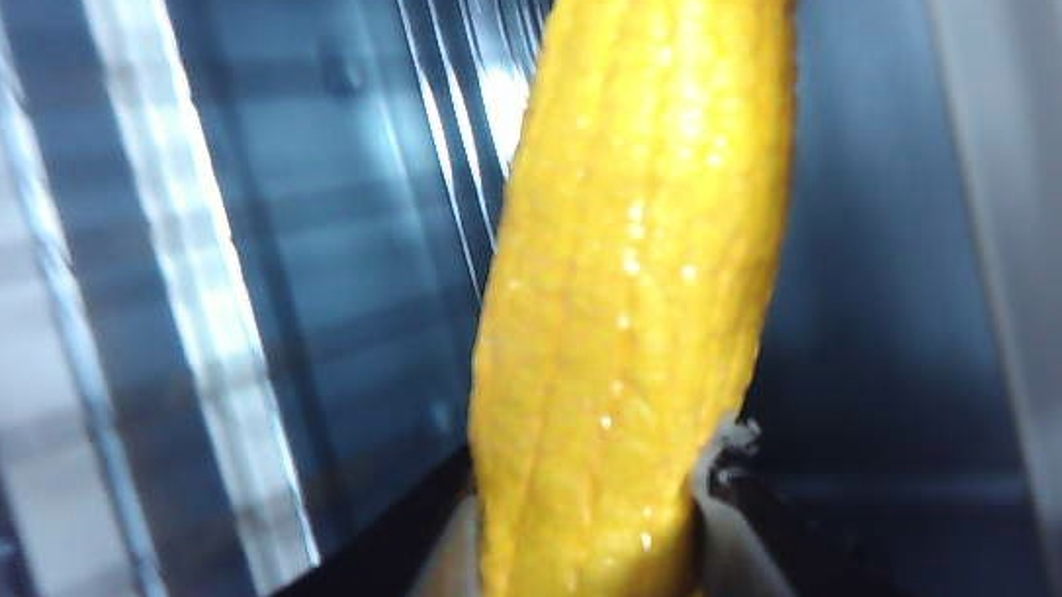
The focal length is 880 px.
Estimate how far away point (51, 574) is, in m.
0.183
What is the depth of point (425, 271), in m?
0.274
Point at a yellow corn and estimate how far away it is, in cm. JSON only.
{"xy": [644, 214], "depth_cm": 10.4}
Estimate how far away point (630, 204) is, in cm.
10.4
